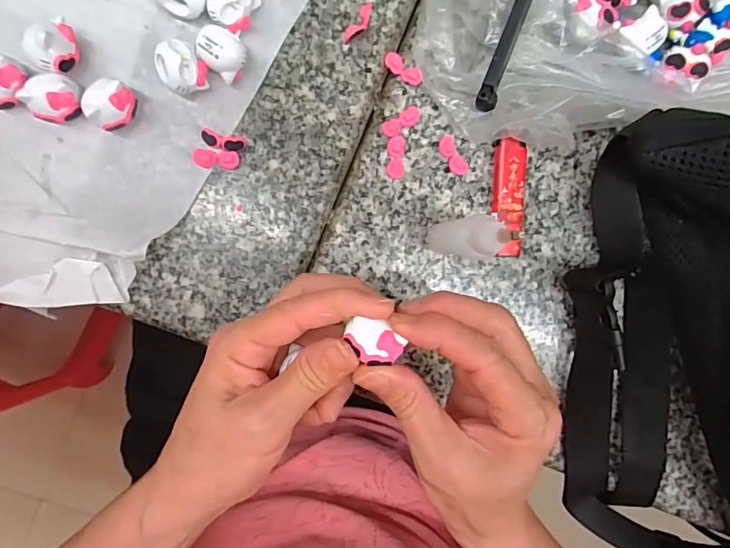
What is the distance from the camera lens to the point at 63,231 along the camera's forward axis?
24.3 cm

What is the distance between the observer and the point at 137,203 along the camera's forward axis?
257 mm

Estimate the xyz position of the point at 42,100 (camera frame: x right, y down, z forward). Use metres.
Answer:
(-0.161, -0.086, 0.233)

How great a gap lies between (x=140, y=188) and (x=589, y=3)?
275 mm

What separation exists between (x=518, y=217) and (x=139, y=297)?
0.739 ft

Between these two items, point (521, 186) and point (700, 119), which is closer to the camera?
point (700, 119)

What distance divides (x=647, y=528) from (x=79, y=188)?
46.3 cm

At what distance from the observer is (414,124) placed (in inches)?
10.96

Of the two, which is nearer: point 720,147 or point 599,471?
point 720,147

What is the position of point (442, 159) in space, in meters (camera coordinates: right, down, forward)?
(0.047, -0.070, 0.283)

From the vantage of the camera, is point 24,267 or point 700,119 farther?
point 24,267

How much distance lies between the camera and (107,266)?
0.258 metres

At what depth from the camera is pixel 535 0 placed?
27.3 centimetres

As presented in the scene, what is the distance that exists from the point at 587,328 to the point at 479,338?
125mm

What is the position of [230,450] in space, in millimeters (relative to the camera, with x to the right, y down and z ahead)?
(-56, 73, 194)

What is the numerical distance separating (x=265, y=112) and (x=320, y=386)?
0.158 meters

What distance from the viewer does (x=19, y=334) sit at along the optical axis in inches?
37.88

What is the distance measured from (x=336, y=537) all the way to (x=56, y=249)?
0.231 meters

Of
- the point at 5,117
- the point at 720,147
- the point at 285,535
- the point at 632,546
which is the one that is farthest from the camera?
the point at 632,546

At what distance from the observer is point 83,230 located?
0.245m

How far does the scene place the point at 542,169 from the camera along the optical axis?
0.954ft

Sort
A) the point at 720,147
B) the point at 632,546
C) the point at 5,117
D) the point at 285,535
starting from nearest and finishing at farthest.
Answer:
the point at 720,147
the point at 5,117
the point at 285,535
the point at 632,546

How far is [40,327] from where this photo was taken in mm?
974
